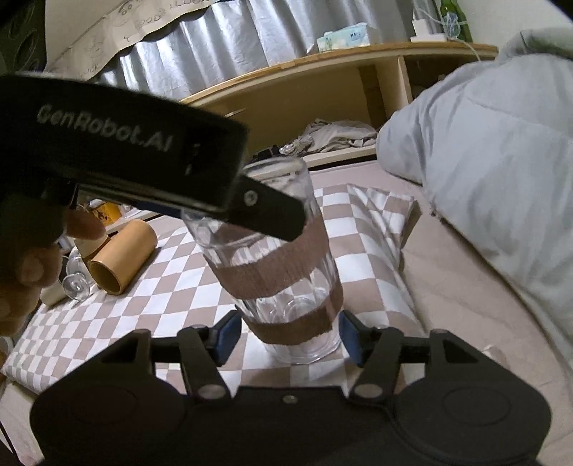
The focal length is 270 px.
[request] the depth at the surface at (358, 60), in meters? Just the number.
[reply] 0.539
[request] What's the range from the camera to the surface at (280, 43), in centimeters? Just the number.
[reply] 74.2
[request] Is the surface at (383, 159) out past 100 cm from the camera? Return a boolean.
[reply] false
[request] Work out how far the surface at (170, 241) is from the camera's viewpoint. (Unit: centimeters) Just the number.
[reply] 44.0
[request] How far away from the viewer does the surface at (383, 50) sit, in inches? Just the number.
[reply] 20.2
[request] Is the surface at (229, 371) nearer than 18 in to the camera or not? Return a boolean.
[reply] true
